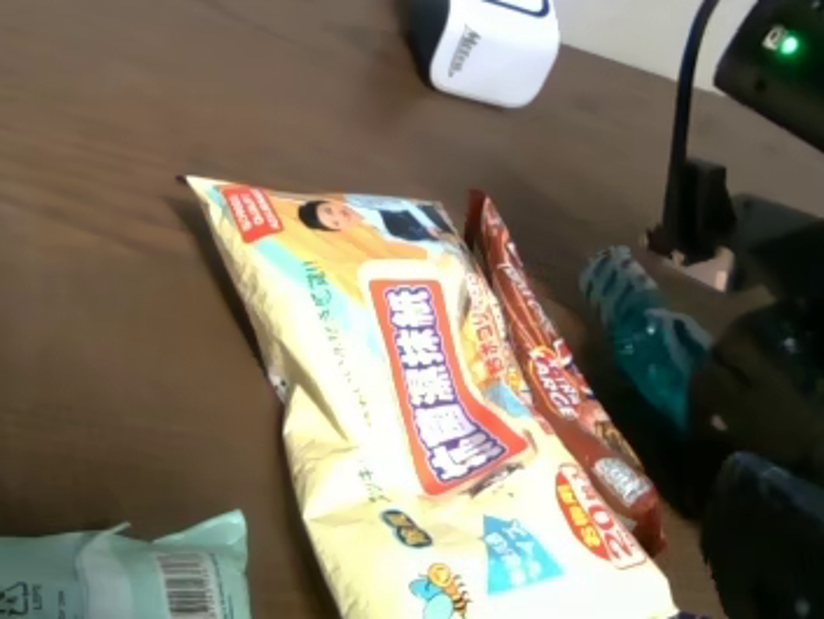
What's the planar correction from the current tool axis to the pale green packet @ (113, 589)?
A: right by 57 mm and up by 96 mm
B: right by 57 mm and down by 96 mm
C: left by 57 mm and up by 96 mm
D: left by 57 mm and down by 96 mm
D
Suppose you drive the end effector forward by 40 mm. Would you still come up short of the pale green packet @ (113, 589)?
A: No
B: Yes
B
